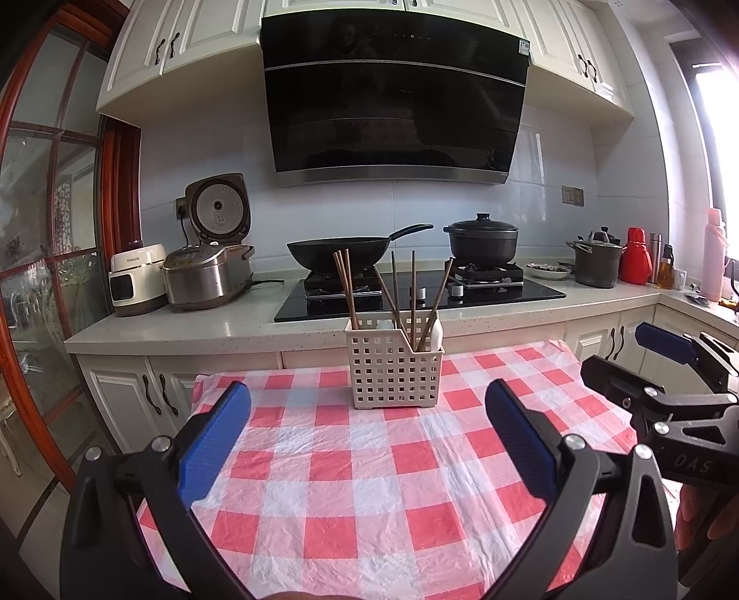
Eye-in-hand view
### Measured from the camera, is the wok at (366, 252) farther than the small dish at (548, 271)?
No.

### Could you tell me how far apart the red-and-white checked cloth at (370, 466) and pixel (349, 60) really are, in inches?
40.1

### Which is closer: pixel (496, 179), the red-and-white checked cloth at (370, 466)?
red-and-white checked cloth at (370, 466)

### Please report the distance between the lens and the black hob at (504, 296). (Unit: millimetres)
723

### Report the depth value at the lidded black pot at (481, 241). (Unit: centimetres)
77.8

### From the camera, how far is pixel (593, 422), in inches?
13.0

